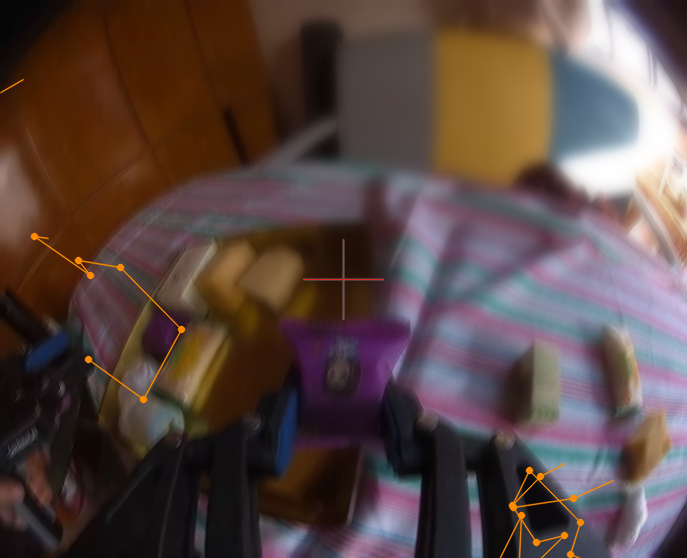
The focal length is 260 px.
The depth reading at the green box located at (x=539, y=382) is 0.16 m.
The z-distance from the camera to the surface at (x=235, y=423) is 0.07 m.
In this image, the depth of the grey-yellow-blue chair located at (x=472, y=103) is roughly 0.56 m.
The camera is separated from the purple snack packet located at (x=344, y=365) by 0.10 m.
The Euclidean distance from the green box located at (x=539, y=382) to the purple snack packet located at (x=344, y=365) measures 0.17 m.
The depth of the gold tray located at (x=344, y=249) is 0.31 m.
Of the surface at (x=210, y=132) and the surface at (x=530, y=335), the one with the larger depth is the surface at (x=210, y=132).
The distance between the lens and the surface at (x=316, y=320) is 0.27 m.
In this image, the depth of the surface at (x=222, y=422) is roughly 0.22 m.
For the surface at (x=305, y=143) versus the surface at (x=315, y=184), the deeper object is the surface at (x=305, y=143).
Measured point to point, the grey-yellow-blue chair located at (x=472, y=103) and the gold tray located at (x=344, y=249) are 0.73 m apart.
